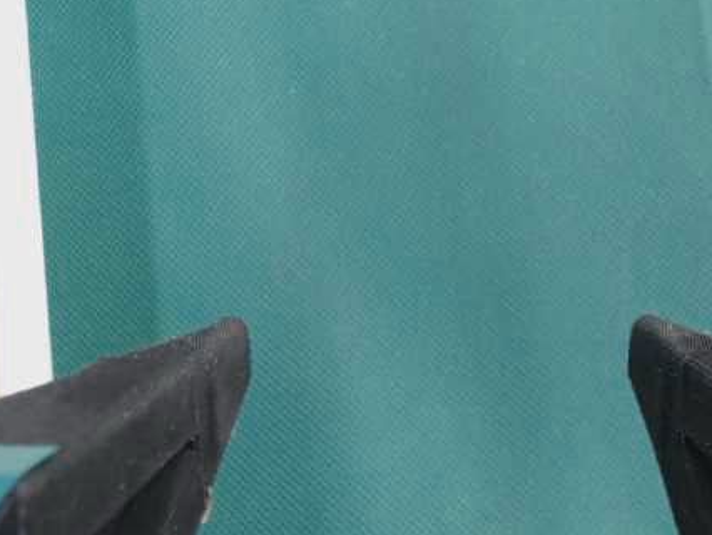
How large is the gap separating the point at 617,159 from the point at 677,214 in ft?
0.063

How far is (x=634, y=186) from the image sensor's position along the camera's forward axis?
24.9cm

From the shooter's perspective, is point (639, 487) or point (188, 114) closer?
point (639, 487)

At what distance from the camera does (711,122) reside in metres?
0.250

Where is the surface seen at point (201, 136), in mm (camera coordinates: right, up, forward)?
(-37, 32, 260)

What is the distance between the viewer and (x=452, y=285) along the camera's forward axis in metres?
0.248

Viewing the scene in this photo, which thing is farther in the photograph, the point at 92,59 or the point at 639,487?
the point at 92,59

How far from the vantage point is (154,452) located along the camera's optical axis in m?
0.129

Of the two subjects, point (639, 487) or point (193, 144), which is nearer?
point (639, 487)

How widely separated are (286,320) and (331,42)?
0.227 ft

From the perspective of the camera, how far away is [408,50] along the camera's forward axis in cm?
26.0

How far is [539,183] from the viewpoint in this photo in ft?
0.824

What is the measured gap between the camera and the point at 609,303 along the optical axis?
244 millimetres

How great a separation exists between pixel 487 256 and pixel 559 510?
0.061 metres

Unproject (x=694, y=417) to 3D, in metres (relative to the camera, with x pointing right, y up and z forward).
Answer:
(0.042, -0.019, 0.131)

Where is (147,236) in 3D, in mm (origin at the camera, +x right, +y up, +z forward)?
(-49, 7, 256)

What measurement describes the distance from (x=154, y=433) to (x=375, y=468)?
0.120 m

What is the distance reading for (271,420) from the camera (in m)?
0.246

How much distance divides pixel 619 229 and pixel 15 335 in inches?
5.33

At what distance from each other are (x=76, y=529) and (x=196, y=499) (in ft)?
0.125

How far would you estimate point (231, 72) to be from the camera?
0.861 ft
